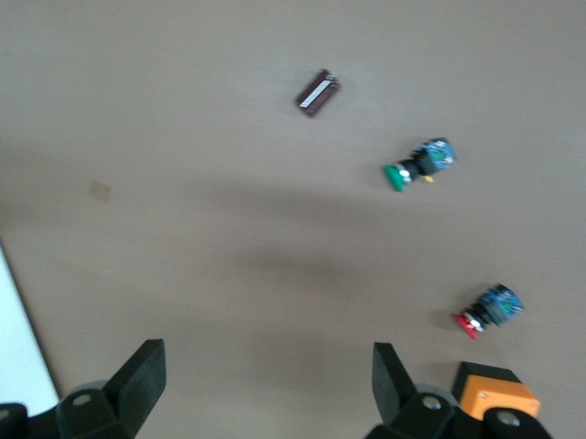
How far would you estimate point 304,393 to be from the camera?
535mm

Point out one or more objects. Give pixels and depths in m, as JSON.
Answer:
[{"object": "red-capped button", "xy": [485, 311], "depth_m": 0.467}, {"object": "orange box", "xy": [494, 399], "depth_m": 0.449}, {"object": "green-capped button", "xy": [416, 165], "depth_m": 0.427}]

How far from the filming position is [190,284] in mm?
506

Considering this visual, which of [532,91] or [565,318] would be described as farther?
[565,318]

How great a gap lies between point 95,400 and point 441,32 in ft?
1.563

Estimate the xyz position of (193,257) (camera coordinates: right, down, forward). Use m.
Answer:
(-0.142, 0.051, 0.496)

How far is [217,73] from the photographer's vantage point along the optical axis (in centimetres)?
44.0

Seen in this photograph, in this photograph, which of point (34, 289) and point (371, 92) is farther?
point (34, 289)

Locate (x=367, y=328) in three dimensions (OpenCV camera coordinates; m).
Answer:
(0.103, 0.154, 0.506)

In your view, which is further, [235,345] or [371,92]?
[235,345]

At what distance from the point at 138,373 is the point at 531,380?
58.2cm

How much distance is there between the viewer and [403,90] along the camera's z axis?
43.2cm

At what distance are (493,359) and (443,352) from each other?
72 millimetres

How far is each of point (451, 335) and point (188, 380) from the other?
0.398 m

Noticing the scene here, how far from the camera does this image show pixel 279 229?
0.480 meters

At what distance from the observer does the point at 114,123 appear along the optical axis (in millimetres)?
461

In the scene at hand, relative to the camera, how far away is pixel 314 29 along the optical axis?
0.422 metres

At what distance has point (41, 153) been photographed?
0.475 meters
